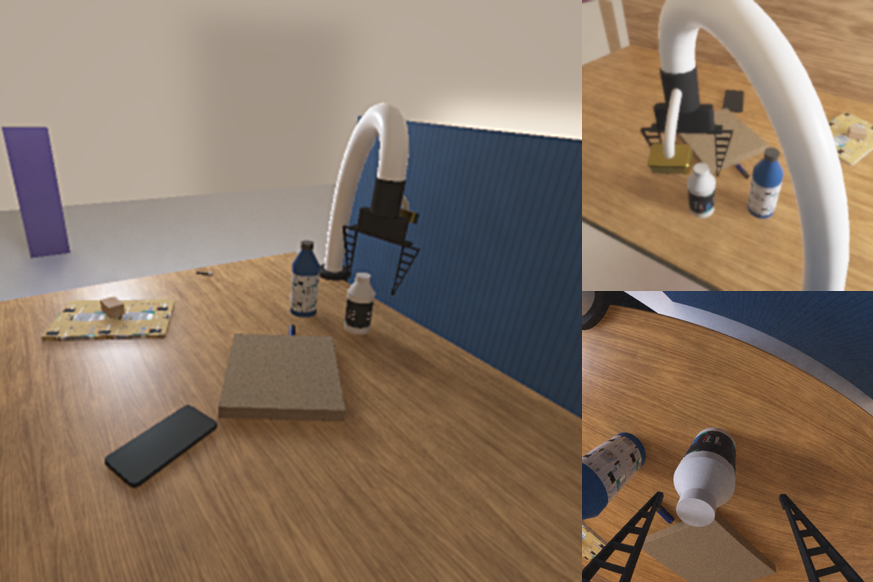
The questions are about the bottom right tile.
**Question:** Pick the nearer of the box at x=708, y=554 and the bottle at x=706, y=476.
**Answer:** The bottle

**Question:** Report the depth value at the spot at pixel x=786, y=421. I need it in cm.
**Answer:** Approximately 23.4 centimeters

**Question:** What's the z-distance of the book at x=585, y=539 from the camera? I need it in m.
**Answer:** Approximately 0.360 meters

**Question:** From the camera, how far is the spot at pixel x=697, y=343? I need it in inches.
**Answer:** Approximately 8.2 inches

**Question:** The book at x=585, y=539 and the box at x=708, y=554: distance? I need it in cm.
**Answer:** Approximately 37.8 centimeters

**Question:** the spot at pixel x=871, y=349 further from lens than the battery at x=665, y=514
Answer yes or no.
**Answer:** Yes

